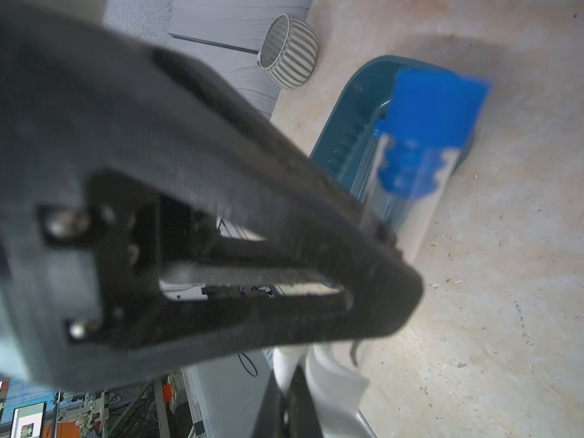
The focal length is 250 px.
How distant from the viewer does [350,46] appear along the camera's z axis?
40.1 centimetres

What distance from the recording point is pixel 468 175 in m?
0.26

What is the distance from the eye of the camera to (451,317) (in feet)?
0.84

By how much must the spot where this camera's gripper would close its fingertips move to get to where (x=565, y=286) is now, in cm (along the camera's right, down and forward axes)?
(22.4, -0.4, 10.9)

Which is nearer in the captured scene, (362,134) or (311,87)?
(362,134)

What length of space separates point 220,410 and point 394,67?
0.73m

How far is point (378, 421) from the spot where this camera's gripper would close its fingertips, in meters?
0.30

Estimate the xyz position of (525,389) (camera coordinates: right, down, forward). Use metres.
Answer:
(0.203, 0.138, 0.209)

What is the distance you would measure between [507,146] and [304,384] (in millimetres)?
282

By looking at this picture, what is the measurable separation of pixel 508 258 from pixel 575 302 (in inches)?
1.95

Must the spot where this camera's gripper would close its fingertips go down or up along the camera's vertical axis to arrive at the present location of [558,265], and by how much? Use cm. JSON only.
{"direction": "up", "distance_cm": 1.9}

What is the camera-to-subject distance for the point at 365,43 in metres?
0.38

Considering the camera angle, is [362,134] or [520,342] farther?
[362,134]

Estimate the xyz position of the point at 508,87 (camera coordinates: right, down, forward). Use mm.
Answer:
(208, -117, 247)

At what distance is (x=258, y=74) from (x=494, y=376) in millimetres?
571

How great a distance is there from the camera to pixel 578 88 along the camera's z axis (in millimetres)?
212

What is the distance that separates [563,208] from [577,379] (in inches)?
4.94

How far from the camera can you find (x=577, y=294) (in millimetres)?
196

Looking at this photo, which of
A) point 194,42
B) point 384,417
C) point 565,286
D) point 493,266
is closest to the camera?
point 565,286

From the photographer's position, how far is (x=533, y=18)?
9.45 inches

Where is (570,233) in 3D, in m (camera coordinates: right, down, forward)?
(0.227, 0.011, 0.203)

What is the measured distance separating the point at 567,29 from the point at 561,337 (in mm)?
241

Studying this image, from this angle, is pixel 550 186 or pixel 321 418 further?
pixel 550 186

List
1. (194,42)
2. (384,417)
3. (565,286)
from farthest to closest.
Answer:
(194,42), (384,417), (565,286)

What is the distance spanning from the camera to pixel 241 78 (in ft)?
1.67

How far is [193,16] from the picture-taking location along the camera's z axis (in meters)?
0.43

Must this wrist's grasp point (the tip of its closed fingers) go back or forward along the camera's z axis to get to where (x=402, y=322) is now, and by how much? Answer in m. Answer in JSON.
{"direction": "back", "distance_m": 0.038}
